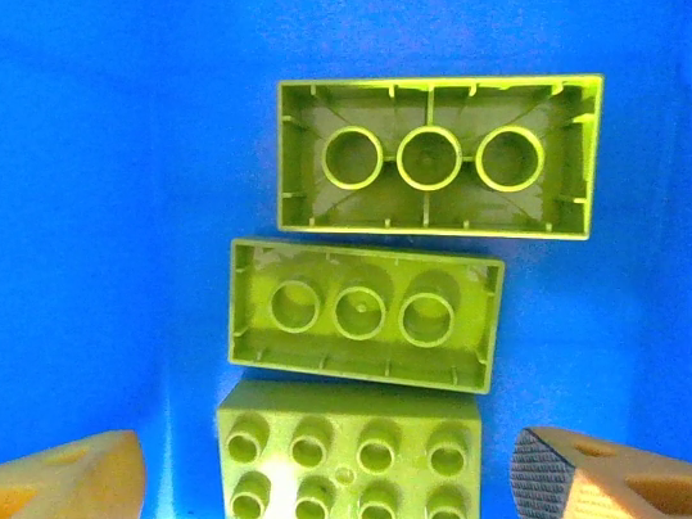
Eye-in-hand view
Question: does the studs-up lime lego at (351, 477) exceed 53 millimetres in distance from the camera
Write 1 for yes and 0 for no.
Answer: 1

Question: does point (569, 102) exceed 57 millimetres in distance from the camera
Write 1 for yes and 0 for no.
Answer: 1

Question: does point (615, 108) exceed 70 millimetres in distance from the camera
Write 1 for yes and 0 for no.
Answer: 1

Question: does point (424, 225) exceed 70 millimetres in distance from the camera
Write 1 for yes and 0 for no.
Answer: 1

Question: does point (204, 374) exceed 70 millimetres in distance from the camera
Write 1 for yes and 0 for no.
Answer: 1

Question: does point (145, 253) exceed 60 millimetres in distance from the camera
Write 1 for yes and 0 for no.
Answer: 1

